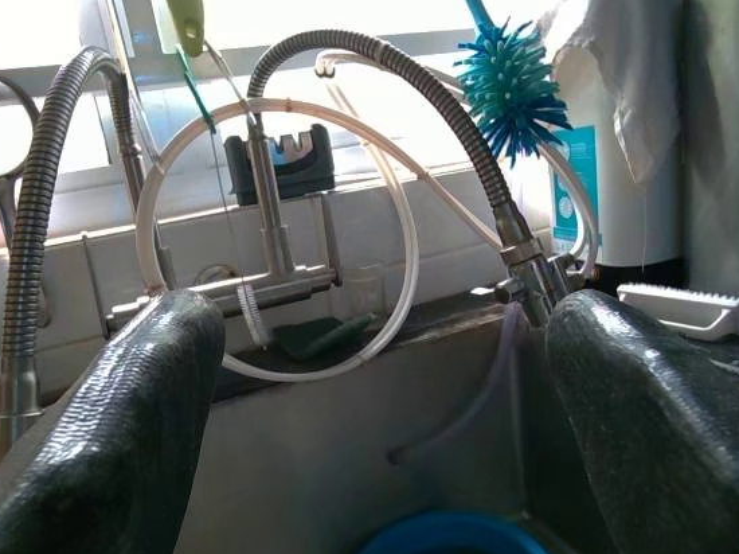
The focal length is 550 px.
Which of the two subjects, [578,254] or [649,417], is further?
[578,254]

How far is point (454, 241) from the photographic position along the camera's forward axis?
51.5 centimetres

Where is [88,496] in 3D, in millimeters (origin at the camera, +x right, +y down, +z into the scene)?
(-29, 23, 53)

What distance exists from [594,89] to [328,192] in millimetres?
231

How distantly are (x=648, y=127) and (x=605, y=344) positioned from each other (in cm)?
39.0

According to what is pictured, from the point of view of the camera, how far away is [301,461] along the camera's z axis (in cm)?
42.8

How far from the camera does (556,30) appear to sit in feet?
1.423

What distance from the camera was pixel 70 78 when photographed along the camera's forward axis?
27.1 cm

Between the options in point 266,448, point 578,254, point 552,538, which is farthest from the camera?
point 552,538

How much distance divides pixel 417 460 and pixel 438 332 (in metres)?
0.117

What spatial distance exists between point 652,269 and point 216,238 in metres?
0.366

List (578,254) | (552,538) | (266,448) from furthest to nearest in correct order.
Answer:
(552,538)
(266,448)
(578,254)

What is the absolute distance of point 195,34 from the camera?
355mm

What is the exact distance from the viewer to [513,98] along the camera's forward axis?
33.1cm

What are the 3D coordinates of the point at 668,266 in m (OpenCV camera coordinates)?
(0.247, -0.008, 0.445)

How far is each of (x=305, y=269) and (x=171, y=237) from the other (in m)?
0.114

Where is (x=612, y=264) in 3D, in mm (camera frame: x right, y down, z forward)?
(203, -10, 451)

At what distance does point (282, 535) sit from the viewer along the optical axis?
1.402ft

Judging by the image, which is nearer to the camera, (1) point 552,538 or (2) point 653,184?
(2) point 653,184

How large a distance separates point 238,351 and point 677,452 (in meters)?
0.384

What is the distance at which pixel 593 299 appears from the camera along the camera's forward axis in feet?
0.308

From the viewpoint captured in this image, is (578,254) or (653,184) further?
(653,184)

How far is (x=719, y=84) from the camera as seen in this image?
0.379 m
